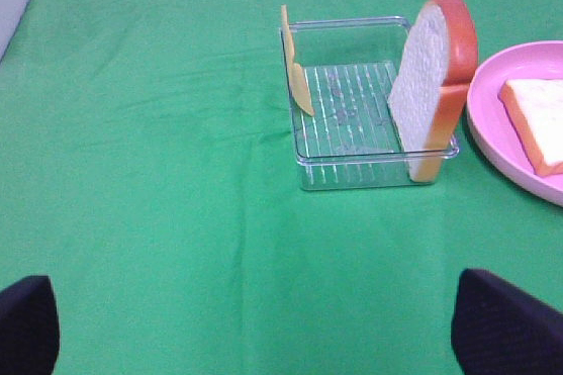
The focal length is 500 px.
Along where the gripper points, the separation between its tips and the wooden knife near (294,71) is 37.9 cm.
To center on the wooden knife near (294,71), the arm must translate right.
